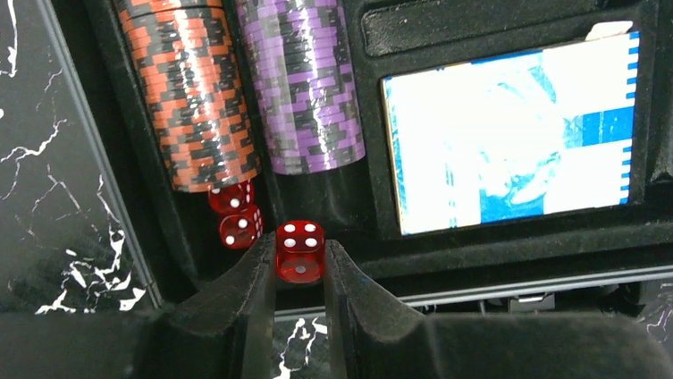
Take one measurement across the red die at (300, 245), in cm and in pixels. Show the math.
Real span ≈ 2.3 cm
Endpoints: (300, 221), (300, 282)
Span in pixels = 282 − 221 = 61 px
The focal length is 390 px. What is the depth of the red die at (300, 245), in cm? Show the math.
Depth = focal length × real span ÷ span in pixels = 390 × 2.3 ÷ 61 = 14.7 cm
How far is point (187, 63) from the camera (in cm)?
13.9
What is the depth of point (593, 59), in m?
0.14
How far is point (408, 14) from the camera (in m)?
0.16
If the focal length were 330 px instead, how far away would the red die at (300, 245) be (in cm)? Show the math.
Depth = focal length × real span ÷ span in pixels = 330 × 2.3 ÷ 61 = 12.4 cm
